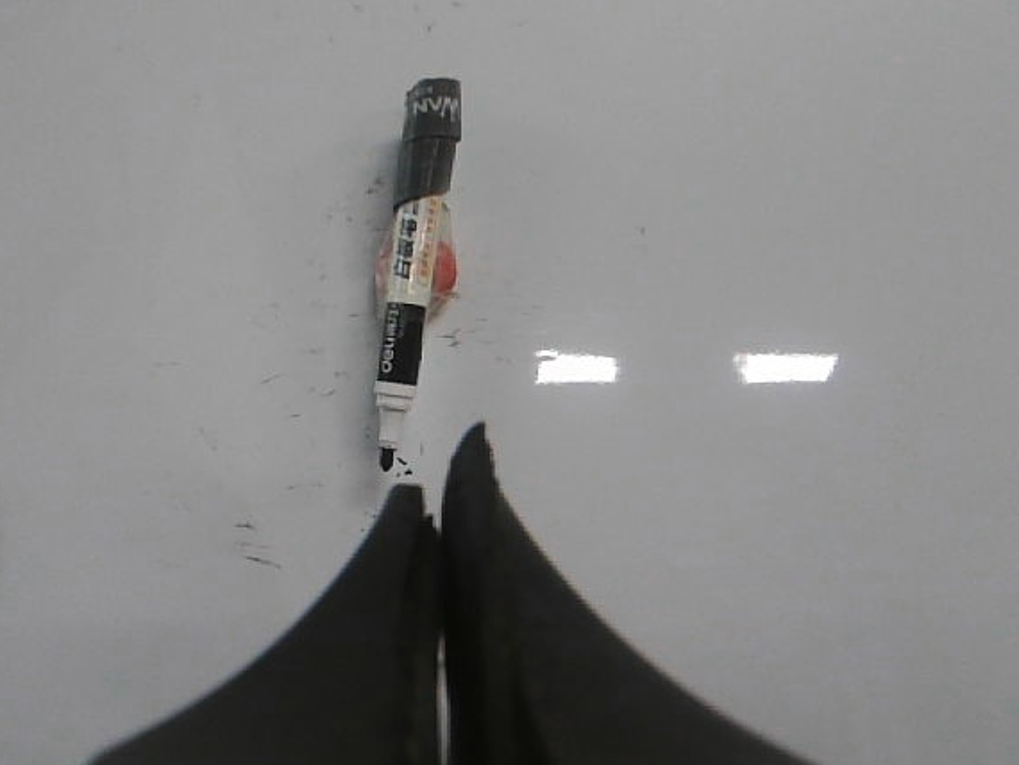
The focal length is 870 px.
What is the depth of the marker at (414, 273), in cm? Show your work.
Real span ≈ 13.9 cm
Edges: (393, 463), (437, 79)
Span in the image = √((437 - 393)² + (463 - 79)²) = 387 px
Depth = focal length × real span / span in the image = 870 × 13.9 / 387 = 31.2 cm
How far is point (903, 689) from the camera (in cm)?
30.7
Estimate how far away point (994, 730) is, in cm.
30.3
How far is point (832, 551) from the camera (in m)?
0.315
